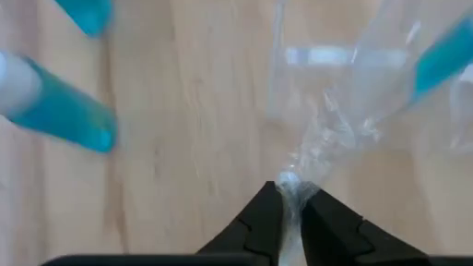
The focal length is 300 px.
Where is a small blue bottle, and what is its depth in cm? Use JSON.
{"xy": [6, 81], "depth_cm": 11.2}
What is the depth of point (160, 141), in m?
0.192
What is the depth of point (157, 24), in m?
0.209
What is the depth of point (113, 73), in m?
0.202
